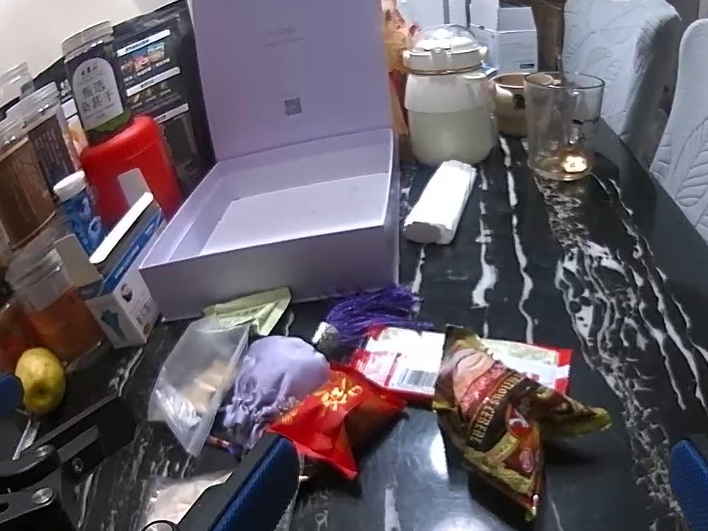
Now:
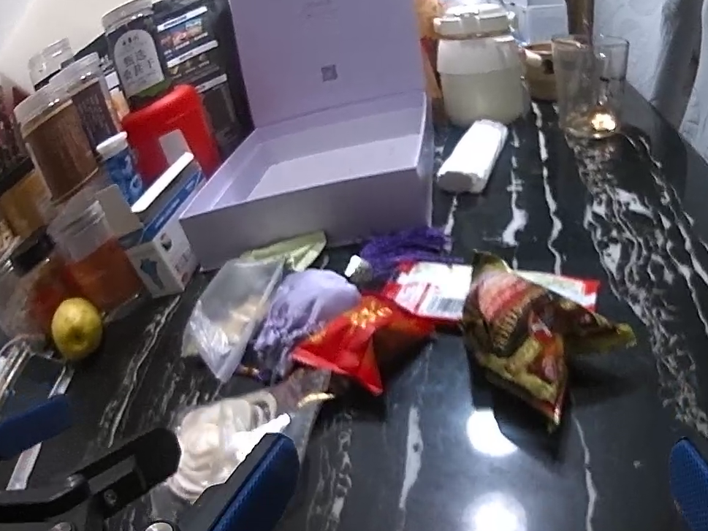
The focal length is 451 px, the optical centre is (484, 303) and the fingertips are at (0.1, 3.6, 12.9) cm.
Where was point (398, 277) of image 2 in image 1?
[367, 344]
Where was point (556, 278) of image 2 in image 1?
[528, 348]
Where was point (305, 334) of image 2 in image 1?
[274, 411]
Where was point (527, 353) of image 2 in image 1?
[505, 448]
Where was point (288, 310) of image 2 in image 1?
[256, 386]
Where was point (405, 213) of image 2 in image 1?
[371, 270]
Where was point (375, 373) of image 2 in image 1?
[349, 456]
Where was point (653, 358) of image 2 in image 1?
[627, 434]
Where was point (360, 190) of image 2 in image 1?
[325, 247]
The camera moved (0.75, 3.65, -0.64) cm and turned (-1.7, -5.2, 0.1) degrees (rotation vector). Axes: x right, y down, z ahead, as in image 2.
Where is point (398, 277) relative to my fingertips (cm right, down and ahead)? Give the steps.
In image 1: (367, 344)
Lens distortion: small
With the camera's turn undone = (367, 344) rotated by (1.7, 5.2, -0.1) degrees = (410, 330)
Shift in y = 330 - 277 = 53 px
Pixels from centre = 330 - 303 = 27 px
Depth = (focal length · move down - pixels from centre · move ahead) / shift = (451 · 3.65 - 27 · (-0.64)) / 53 = (1646.15 - (-17.28)) / 53 = 1663.43 / 53 = 31.4 cm
Right of the camera = (x - centre x) · depth / focal length = (398 - 484) · 31.4 / 451 = -6.0 cm
Down from the camera = (y - centre y) · depth / focal length = (277 - 303) · 31.4 / 451 = -1.8 cm
From the fingertips = (right, down, depth) - fingertips = (-6.0, -1.8, 31.4) - (0.1, 3.6, 12.9) = (-6.1, -5.4, 18.5) cm
Is that point where the fingertips would close? no
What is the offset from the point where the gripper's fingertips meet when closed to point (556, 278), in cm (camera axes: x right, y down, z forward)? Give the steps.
In image 1: (528, 348)
Lens distortion: small
With the camera's turn undone = (528, 348) rotated by (1.7, 5.2, -0.1) degrees = (570, 335)
Shift in y = 335 - 278 = 57 px
Pixels from centre = 335 - 303 = 32 px
Depth = (focal length · move down - pixels from centre · move ahead) / shift = (451 · 3.65 - 32 · (-0.64)) / 57 = (1646.15 - (-20.48)) / 57 = 1666.63 / 57 = 29.2 cm
Right of the camera = (x - centre x) · depth / focal length = (556 - 484) · 29.2 / 451 = 4.7 cm
Down from the camera = (y - centre y) · depth / focal length = (278 - 303) · 29.2 / 451 = -1.6 cm
From the fingertips = (right, down, depth) - fingertips = (4.7, -1.6, 29.2) - (0.1, 3.6, 12.9) = (4.6, -5.2, 16.3) cm
Is that point where the fingertips would close? no
